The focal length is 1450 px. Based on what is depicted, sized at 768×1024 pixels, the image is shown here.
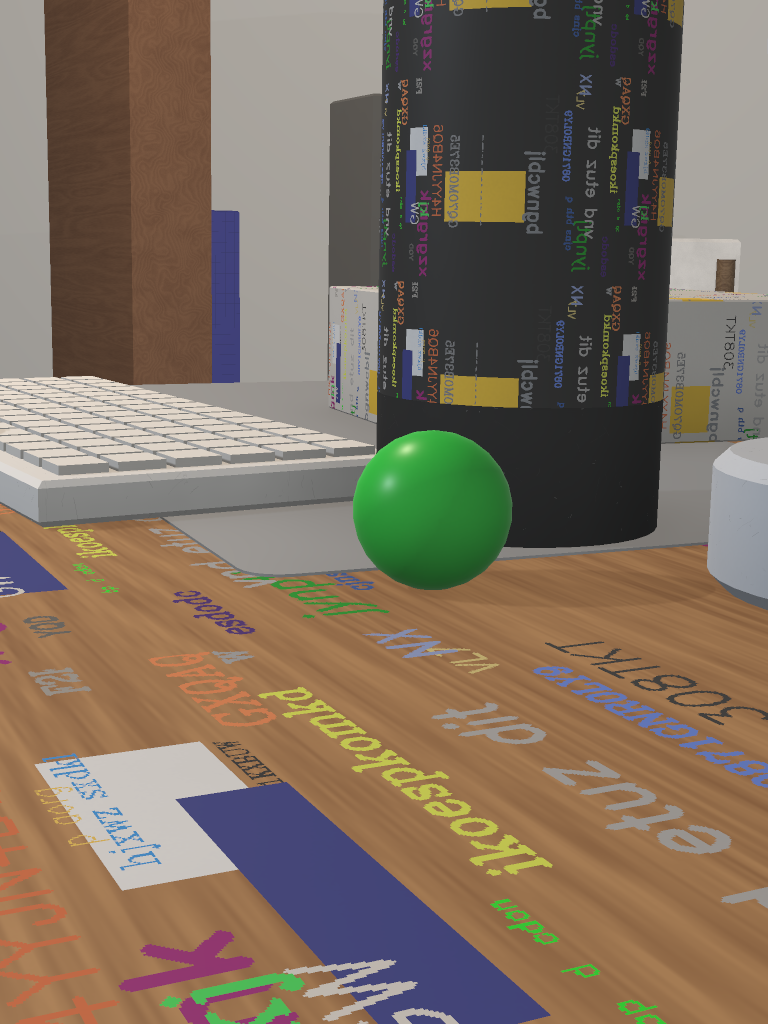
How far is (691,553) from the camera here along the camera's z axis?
414mm

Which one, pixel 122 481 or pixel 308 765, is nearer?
pixel 308 765

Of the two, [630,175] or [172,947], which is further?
[630,175]

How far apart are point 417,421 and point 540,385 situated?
0.04 meters

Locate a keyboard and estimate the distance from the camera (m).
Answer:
[156, 455], 0.463 m

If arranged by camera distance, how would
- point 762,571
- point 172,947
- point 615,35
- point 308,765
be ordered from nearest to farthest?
point 172,947
point 308,765
point 762,571
point 615,35

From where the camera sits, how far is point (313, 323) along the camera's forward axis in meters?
4.07

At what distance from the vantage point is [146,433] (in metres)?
0.52

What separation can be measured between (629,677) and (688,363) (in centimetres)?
36.9

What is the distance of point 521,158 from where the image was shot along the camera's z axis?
0.40 meters

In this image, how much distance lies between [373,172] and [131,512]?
1.81m

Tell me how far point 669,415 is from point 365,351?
0.15 m

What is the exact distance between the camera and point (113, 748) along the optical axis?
24.6 cm

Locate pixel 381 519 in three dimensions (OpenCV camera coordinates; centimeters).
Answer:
(-0.1, 0.2, 34.7)

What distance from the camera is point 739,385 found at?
0.65 meters

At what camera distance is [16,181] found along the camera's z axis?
13.796 feet

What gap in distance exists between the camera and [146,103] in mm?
2505

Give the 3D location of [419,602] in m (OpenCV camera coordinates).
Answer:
(0.009, 0.022, 0.351)
